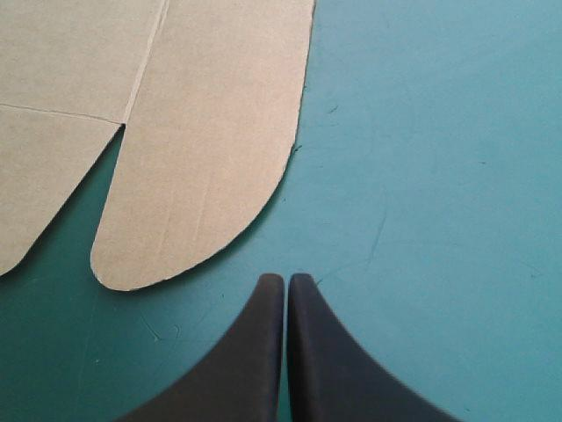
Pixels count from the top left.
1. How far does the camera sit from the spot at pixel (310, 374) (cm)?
Depth: 7.3 centimetres.
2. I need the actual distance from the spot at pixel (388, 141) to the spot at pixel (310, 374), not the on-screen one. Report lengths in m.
Close to 0.166 metres.
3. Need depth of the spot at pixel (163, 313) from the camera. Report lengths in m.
Close to 0.193 metres.
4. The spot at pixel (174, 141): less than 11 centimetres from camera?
No
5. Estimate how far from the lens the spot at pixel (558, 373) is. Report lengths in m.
The spot at pixel (558, 373) sits about 0.172 metres away.
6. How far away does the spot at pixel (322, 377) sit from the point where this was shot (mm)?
71 millimetres or so.
